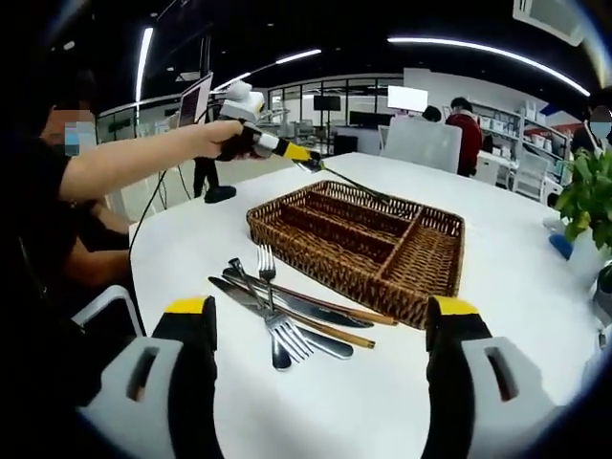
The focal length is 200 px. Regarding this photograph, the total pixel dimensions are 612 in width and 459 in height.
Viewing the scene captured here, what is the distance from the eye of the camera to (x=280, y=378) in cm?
14.5

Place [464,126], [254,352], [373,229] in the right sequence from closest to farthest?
[254,352], [373,229], [464,126]

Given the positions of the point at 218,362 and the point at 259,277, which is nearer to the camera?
the point at 218,362

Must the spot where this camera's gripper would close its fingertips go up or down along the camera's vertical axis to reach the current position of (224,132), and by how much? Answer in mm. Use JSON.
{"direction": "up", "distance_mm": 193}

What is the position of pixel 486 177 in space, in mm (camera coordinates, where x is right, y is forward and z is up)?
(2032, 1753, 448)

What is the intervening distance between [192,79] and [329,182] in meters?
5.969

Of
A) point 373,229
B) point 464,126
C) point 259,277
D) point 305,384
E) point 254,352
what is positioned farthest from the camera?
point 464,126

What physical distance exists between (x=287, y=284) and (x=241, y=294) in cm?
6.5

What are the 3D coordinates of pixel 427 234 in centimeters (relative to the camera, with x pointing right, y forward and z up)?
(22.3, 35.9, -3.9)

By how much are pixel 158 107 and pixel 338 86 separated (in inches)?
209.47

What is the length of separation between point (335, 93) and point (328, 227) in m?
5.749

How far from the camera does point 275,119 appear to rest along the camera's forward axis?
505.7 cm

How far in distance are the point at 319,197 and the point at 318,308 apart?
0.261m

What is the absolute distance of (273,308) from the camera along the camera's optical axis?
226mm

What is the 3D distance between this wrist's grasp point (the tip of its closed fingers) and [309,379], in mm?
104

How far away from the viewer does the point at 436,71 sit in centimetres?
323.7

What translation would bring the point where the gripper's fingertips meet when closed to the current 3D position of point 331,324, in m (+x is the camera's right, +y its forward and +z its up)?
(0.006, 0.079, -0.070)

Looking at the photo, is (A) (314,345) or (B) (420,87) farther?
(B) (420,87)

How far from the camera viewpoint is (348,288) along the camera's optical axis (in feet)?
0.779

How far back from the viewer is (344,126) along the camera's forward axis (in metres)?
4.321

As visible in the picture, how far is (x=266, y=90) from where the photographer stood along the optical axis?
518.8cm

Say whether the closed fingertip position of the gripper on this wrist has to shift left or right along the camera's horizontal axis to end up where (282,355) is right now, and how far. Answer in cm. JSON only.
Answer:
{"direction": "left", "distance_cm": 4.5}

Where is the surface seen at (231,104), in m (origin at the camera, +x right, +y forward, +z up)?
(-0.144, 0.290, 0.189)

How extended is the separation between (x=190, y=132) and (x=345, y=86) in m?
5.689

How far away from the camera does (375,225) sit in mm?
375

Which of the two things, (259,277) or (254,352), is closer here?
(254,352)

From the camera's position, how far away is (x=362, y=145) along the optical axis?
163.98 inches
